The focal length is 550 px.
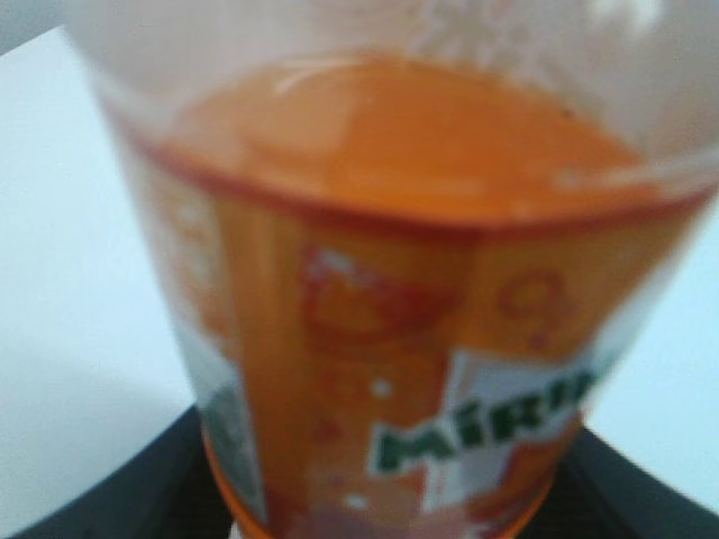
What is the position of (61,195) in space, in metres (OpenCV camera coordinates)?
(-0.143, -0.027, 0.267)

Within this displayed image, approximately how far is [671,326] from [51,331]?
248 mm

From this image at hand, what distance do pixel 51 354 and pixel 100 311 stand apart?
23 mm

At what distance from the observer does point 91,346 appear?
0.21m

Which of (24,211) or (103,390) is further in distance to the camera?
(24,211)

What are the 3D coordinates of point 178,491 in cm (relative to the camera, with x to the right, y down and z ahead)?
(-2.5, 3.3, 7.7)

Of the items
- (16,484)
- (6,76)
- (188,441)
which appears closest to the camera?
(188,441)

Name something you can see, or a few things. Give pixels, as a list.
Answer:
- meinianda bottle (393, 338)

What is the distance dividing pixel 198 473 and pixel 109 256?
17.8 cm

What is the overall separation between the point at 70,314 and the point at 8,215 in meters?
0.07

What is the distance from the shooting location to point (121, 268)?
0.24m

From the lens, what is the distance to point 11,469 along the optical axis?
17.3 centimetres

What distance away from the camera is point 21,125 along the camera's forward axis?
308 mm

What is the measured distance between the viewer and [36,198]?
0.27m

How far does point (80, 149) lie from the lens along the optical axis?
0.29 m

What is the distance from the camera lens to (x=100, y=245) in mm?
245

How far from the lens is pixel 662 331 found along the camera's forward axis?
231mm

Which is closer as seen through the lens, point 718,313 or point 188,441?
point 188,441
